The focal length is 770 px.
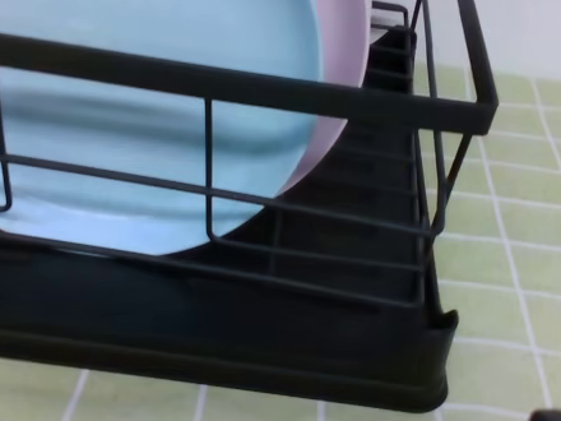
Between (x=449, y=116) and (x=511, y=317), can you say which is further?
(x=511, y=317)

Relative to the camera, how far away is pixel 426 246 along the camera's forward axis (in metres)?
0.39

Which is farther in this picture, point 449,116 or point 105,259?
point 105,259

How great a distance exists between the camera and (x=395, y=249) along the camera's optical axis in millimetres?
425

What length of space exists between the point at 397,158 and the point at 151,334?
20.4 cm

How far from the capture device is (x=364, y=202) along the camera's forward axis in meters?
0.46

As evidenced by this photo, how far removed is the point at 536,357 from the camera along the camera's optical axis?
0.40 m

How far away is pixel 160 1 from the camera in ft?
1.19

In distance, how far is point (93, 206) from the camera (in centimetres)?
40.3

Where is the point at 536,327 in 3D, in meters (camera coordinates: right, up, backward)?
(0.138, -0.063, -0.420)

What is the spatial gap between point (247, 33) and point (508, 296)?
20.5cm

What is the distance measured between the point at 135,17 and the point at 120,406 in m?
0.18

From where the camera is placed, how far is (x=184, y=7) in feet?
1.19

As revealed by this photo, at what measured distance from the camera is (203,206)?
0.40 meters

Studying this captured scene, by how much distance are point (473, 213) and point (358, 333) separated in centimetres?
15.5

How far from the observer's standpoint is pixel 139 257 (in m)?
0.38

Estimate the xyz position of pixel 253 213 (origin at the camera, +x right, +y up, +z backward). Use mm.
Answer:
(-14, -2, -402)

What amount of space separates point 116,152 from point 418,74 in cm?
30.0

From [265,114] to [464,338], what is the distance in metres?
0.16

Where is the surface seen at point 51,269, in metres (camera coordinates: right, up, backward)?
(-0.112, -0.029, -0.378)
